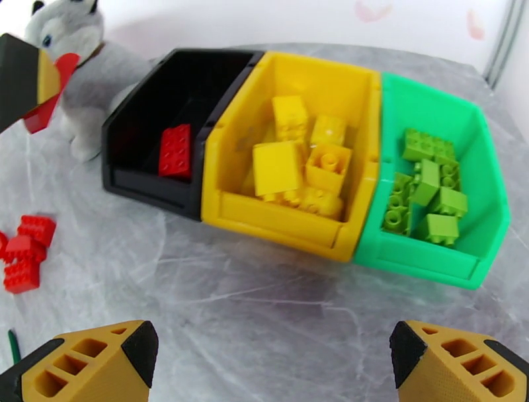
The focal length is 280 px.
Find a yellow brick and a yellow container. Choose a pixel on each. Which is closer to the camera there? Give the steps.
Yellow brick: at (276, 159), depth ≈ 20.8 cm
Yellow container: at (338, 90), depth ≈ 26.6 cm
Depths: 20.8 < 26.6
Answer: yellow brick
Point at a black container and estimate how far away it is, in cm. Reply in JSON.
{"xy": [194, 84], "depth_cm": 31.8}
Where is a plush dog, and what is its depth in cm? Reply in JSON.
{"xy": [70, 28], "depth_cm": 17.6}
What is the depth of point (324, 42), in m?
0.41
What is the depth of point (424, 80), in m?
0.36
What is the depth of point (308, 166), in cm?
22.1
